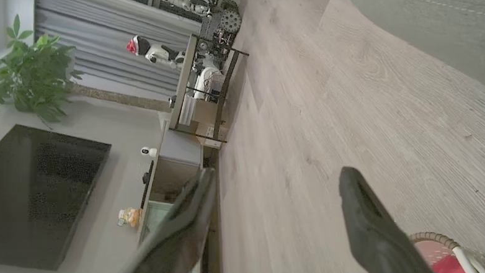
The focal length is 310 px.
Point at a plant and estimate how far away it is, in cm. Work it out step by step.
Location: (30, 75)
Endpoints: (16, 108), (54, 35)
Span in pixels = √((54 - 16)² + (108 - 35)²) = 82 px
True span ≈ 87.4 cm
Depth = focal length · true span / span in pixels = 310 · 87.4 / 82 = 330.4 cm
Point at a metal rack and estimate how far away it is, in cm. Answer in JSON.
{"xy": [204, 77], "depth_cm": 316.3}
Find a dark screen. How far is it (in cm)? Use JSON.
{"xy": [9, 196], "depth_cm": 210.6}
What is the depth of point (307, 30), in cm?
138.8
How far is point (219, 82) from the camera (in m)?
3.060
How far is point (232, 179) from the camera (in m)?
2.096
